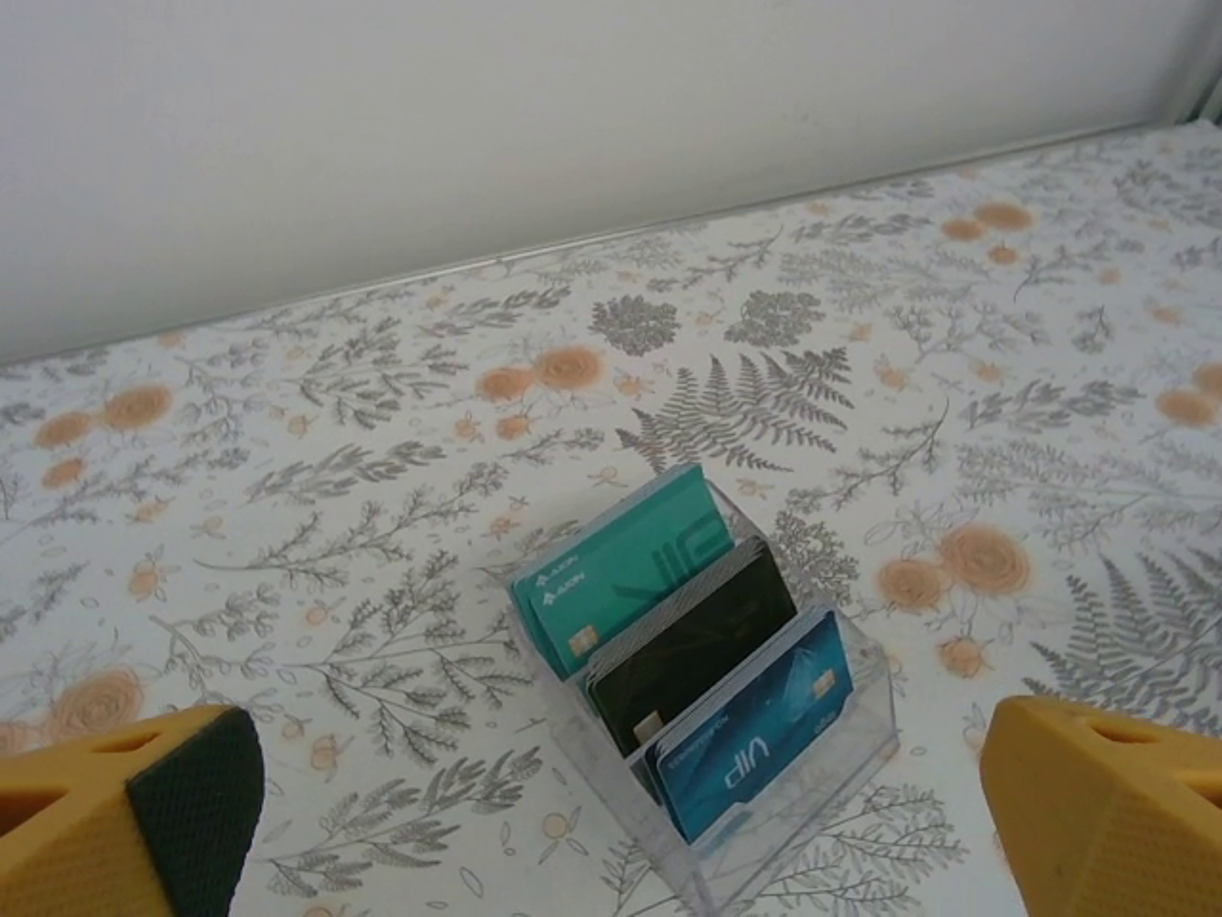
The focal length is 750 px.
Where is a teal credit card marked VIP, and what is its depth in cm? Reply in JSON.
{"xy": [655, 539], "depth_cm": 29.3}
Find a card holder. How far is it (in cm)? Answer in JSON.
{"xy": [718, 870], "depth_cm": 26.8}
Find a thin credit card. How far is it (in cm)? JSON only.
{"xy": [739, 736], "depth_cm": 26.6}
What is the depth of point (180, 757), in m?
0.08
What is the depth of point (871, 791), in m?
0.29
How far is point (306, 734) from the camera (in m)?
0.31
